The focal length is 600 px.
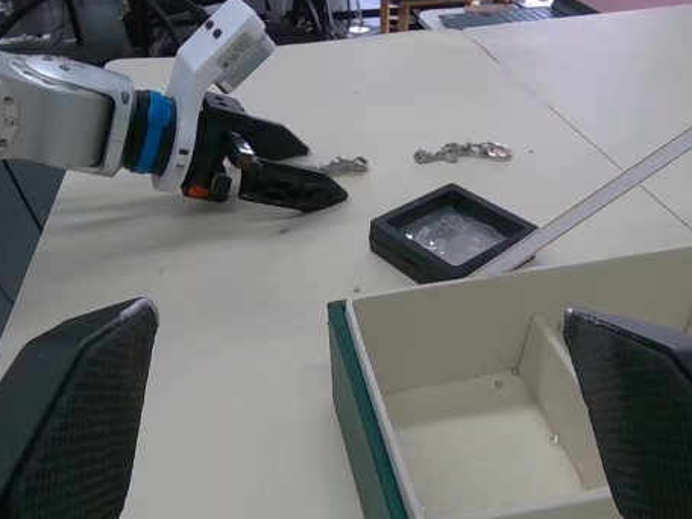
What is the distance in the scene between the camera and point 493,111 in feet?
1.659

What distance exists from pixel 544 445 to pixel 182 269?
8.33 inches

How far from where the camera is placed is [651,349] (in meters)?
0.079

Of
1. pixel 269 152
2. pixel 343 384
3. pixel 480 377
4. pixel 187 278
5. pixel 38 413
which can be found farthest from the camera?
pixel 269 152

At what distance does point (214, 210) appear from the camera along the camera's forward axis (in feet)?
1.278

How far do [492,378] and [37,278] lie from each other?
10.09 inches

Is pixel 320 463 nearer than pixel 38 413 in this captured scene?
No

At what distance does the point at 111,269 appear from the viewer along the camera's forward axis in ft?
1.117

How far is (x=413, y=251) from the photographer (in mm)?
320

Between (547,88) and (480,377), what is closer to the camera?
(480,377)

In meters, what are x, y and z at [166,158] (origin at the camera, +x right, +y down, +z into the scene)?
(-0.106, -0.059, 0.346)

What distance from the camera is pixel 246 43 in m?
0.332

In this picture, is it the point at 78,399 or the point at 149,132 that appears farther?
the point at 149,132

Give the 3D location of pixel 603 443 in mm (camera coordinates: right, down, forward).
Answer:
(40, 29, 93)

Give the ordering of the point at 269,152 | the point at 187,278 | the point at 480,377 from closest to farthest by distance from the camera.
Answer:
1. the point at 480,377
2. the point at 187,278
3. the point at 269,152

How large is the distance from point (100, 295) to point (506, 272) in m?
0.216

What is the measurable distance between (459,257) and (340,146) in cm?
17.1

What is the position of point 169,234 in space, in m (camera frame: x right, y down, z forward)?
(-0.111, -0.015, 0.368)

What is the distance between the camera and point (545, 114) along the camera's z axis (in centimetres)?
50.0

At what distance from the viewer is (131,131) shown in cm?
33.5

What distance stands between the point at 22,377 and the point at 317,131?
17.03 inches

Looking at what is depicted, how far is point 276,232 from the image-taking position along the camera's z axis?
370mm

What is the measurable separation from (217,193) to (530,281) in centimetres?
21.3
